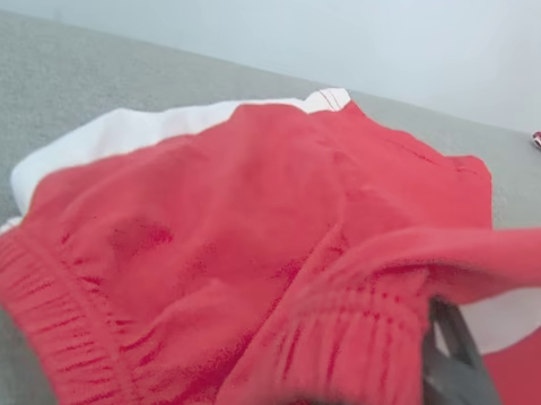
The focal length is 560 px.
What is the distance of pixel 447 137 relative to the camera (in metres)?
0.451

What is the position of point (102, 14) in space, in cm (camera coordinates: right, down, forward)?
(-15.0, -17.1, 54.4)

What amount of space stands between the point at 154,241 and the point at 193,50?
1.436 ft

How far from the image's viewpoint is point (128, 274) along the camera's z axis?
0.178 m

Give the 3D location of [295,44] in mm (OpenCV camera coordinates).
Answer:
(29, -173, 616)

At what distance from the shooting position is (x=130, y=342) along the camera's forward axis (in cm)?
15.8

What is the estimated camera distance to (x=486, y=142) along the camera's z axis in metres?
0.484

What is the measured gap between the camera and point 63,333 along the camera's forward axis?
0.158 metres

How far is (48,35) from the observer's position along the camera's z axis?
1.098 ft

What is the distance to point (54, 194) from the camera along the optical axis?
7.60 inches

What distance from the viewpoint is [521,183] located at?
1.403 ft

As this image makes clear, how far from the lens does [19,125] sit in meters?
0.254

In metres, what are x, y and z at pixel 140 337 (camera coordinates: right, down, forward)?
(-0.035, 0.037, 0.158)
